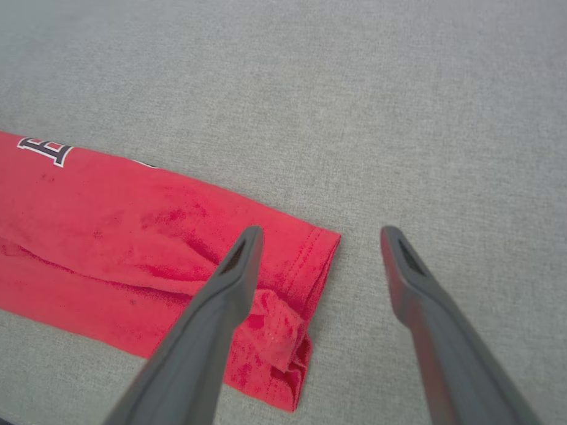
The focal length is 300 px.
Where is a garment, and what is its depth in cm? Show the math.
Location: (111, 232)
Edge pixels: (83, 335), (143, 164)
Size in the image = sqrt((143 - 83)^2 + (335 - 164)^2) = 181 px
Physical size ≈ 13.0 cm
Depth = focal length * physical size / size in the image = 300 * 13.0 / 181 = 21.5 cm
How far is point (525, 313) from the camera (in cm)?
17.8
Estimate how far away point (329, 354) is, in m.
0.183
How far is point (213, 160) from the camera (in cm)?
23.8
